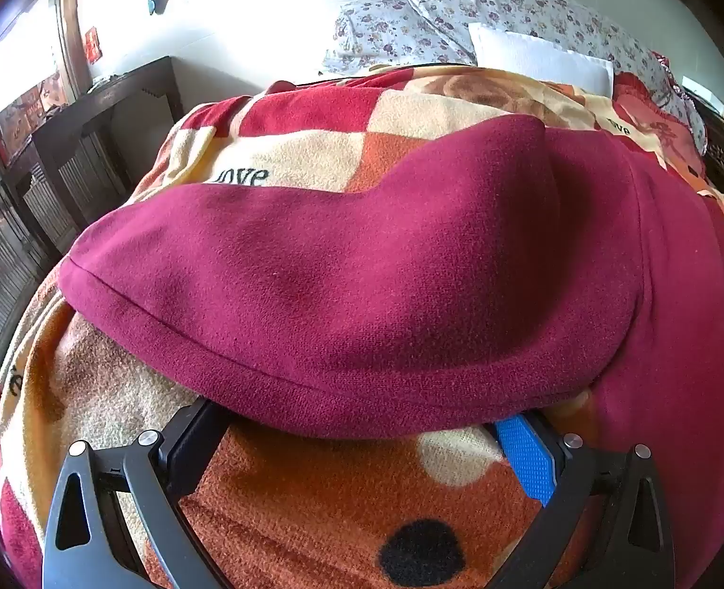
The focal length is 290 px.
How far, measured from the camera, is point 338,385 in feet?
0.271

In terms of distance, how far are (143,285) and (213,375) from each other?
5.9 cm

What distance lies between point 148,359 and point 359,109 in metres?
0.197

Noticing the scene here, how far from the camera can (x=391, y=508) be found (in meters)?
0.075

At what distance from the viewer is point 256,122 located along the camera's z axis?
0.206 meters

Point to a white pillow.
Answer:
[539, 55]

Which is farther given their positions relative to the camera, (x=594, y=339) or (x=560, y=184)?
(x=560, y=184)

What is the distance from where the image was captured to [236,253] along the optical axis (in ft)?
0.355

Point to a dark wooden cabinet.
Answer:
(69,146)

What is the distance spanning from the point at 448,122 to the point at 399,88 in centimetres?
12.9

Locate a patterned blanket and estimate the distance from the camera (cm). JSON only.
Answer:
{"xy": [315, 511], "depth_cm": 7.4}

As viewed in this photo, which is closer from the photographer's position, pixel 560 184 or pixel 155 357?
pixel 155 357

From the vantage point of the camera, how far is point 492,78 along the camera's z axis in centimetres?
23.2

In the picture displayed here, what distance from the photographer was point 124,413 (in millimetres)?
85

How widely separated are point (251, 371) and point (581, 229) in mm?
162

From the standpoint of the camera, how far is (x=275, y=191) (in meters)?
0.146

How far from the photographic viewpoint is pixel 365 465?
3.33 inches

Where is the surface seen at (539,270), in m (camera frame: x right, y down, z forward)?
(0.068, -0.010, 0.098)

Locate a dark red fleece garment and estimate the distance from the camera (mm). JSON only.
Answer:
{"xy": [363, 284], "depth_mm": 94}

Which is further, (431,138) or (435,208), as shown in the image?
(431,138)

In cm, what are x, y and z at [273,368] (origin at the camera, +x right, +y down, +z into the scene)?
(-2.7, 2.3, 8.6)
